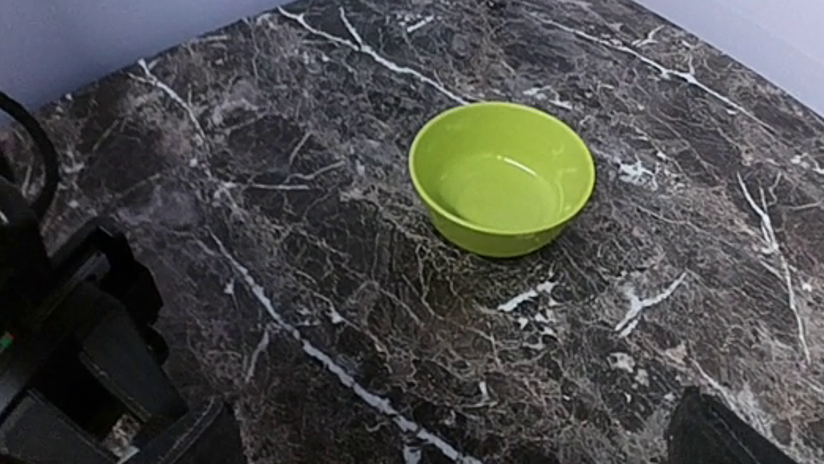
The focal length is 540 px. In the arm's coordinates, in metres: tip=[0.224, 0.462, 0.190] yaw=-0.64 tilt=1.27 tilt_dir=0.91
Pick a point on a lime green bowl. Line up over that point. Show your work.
Lime green bowl: at (499, 172)
Going straight down, the gripper lands: below the image
Error right in the image ~ 0.039 m
Error up in the image ~ 0.234 m
Image right, in the arm's axes = (cos(yaw), sin(yaw)) = (cos(-0.64), sin(-0.64)) = (0.802, -0.597)
Image up, in the arm's axes = (-sin(yaw), cos(yaw)) = (0.597, 0.802)
Move = error right * image right + error up * image up = 0.039 * (0.802, -0.597) + 0.234 * (0.597, 0.802) = (0.171, 0.164) m
Goal = tip + move = (0.224, 0.462) + (0.171, 0.164) = (0.395, 0.626) m
Length of the move = sqrt(0.171**2 + 0.164**2) = 0.237 m
Lined up already (within 0.02 m)? 0.237 >= 0.02, so no
